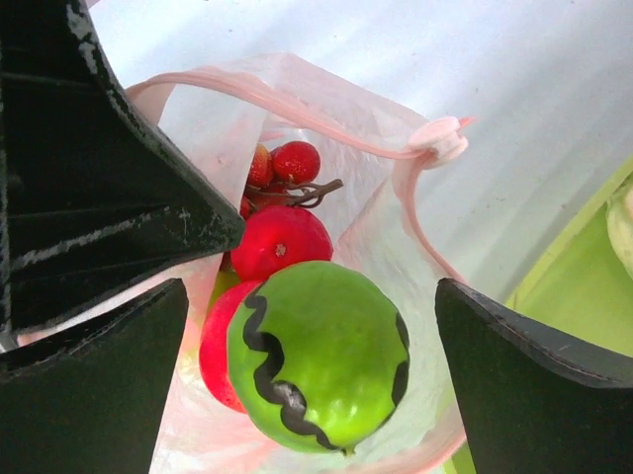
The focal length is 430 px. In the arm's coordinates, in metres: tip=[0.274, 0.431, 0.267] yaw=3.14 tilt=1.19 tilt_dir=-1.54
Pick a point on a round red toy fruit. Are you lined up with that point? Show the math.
Round red toy fruit: pixel (286, 239)
Going straight down, the gripper lands at: (314, 296)
Gap right in the image ≈ -0.025 m
Gap up in the image ≈ 0.053 m
Image right, in the arm's axes = (cos(yaw), sin(yaw)) = (cos(3.14), sin(3.14)) = (-1.000, 0.002)
Image up, in the arm's axes = (-sin(yaw), cos(yaw)) = (-0.002, -1.000)
Move = gap right * image right + gap up * image up = -0.025 * (-1.000, 0.002) + 0.053 * (-0.002, -1.000) = (0.025, -0.053) m
Target = tip + move = (0.274, 0.431) + (0.025, -0.053) = (0.299, 0.378) m
Length of the move = sqrt(0.025^2 + (-0.053)^2) = 0.059 m
Lined up (within 0.02 m)? 0.059 >= 0.02, so no
